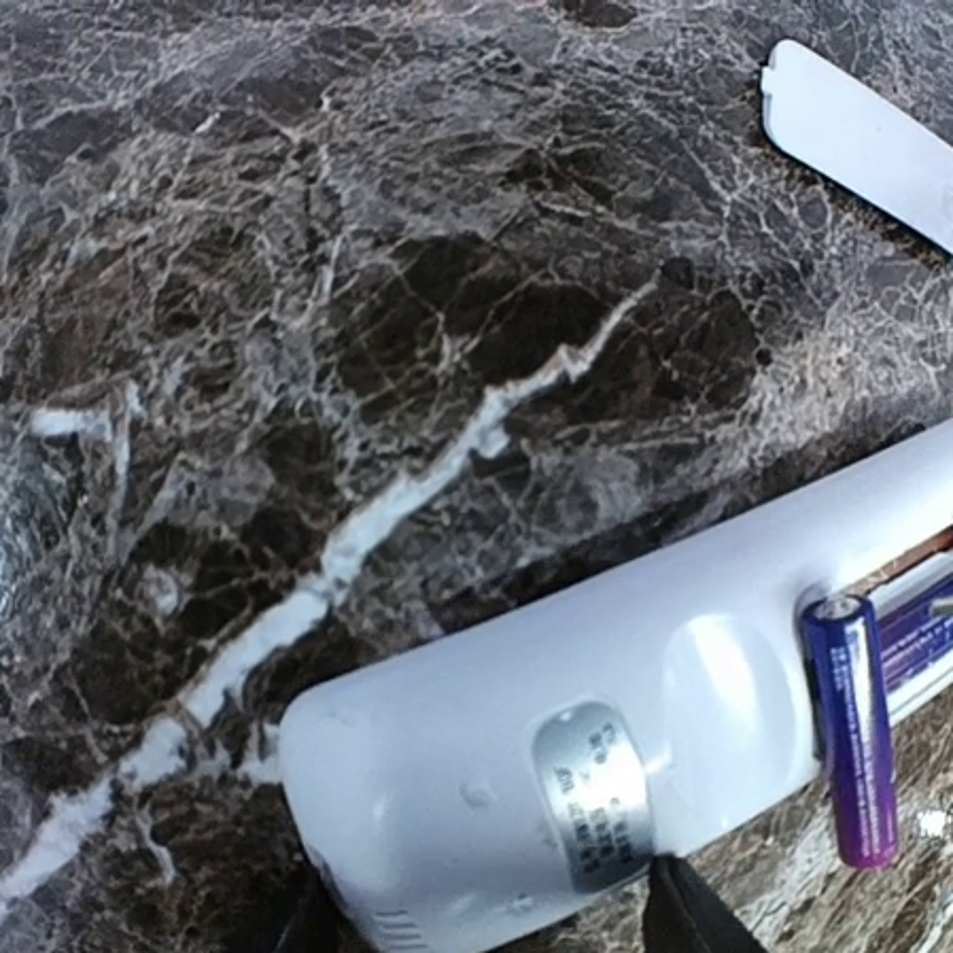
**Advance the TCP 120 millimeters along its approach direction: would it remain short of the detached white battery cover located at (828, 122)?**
No

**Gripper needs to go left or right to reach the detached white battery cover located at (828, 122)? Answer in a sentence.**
For alignment with the detached white battery cover located at (828, 122), the direction of travel is right.

